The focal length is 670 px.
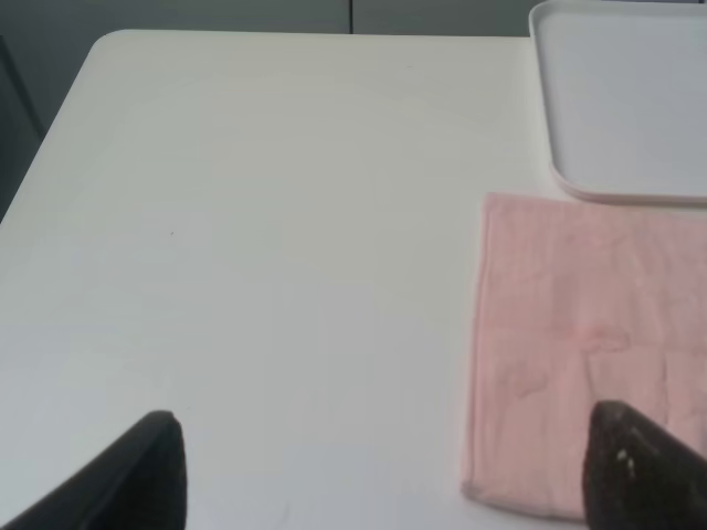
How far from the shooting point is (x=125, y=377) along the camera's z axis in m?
0.42

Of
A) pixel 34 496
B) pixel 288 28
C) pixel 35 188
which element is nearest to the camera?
pixel 34 496

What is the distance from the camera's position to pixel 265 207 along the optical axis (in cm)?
51.1

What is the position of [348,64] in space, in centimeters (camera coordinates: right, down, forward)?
(-0.4, -18.3, 62.3)

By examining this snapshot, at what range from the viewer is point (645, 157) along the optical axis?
1.801 feet

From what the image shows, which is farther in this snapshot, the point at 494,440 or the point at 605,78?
the point at 605,78

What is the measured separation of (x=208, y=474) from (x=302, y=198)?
22.1 centimetres

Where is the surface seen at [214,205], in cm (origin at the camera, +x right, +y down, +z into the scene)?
(-10.5, -4.3, 51.1)

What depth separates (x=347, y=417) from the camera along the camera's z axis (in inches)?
15.96

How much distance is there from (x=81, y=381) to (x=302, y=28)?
1.638ft

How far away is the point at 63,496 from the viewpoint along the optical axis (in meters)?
0.08

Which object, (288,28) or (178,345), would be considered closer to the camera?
(178,345)

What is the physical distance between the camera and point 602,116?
58.0 cm

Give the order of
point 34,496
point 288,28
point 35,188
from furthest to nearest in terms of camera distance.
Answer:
point 288,28, point 35,188, point 34,496

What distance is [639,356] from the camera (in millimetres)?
437

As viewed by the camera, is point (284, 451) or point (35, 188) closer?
point (284, 451)

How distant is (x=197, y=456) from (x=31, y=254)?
0.663ft

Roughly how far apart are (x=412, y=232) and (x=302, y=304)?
103mm

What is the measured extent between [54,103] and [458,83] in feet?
1.78

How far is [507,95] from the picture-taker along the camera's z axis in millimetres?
598

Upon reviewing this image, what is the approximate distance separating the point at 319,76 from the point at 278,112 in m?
0.06

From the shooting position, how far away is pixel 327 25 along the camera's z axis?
765mm

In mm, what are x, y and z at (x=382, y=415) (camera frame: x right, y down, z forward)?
(18, 93, 407)
